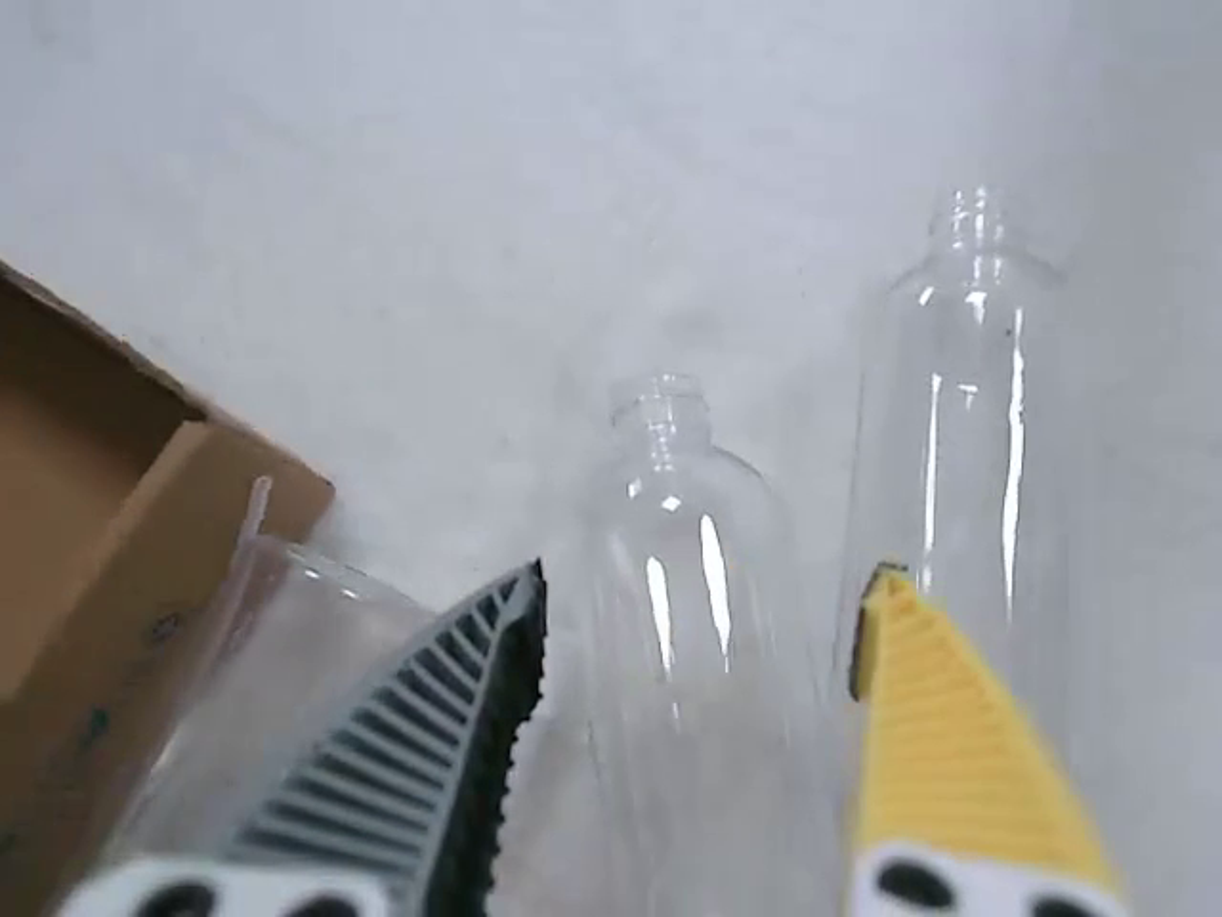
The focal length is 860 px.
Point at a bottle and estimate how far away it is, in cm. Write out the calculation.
Pixel: (701, 692)
Opposite edges: (584, 662), (808, 636)
Size in pixels = sqrt((808 - 584)^2 + (662 - 636)^2) = 226 px
Real size ≈ 5.1 cm
Distance = focal length * real size / size in pixels = 860 * 5.1 / 226 = 19.4 cm
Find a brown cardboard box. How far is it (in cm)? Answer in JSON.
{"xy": [83, 421], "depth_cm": 24.9}
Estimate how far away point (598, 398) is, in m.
0.22
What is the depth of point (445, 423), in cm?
22.4
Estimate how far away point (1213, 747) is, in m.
0.17
